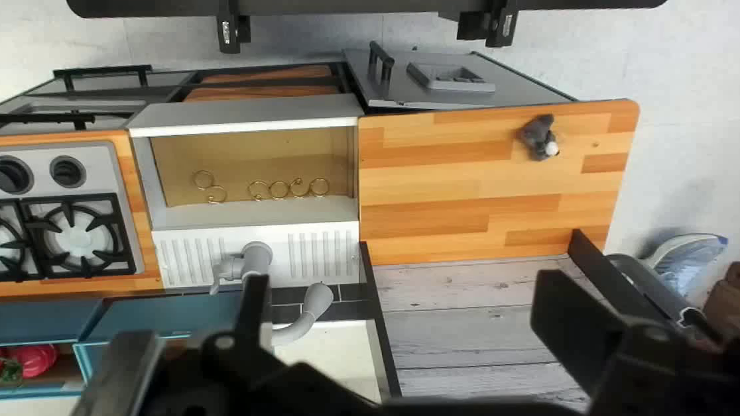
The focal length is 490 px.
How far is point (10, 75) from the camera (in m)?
1.231
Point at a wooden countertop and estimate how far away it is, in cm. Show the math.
Location: (430, 171)
Endpoints: (359, 192), (623, 175)
Span in pixels = sqrt((623 - 359)**2 + (192 - 175)**2) = 265 px
True span ~ 42.6 cm
Distance from the camera = focal length * true span / span in pixels = 490 * 42.6 / 265 = 78.8 cm
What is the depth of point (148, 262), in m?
0.808
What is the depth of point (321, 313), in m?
0.687
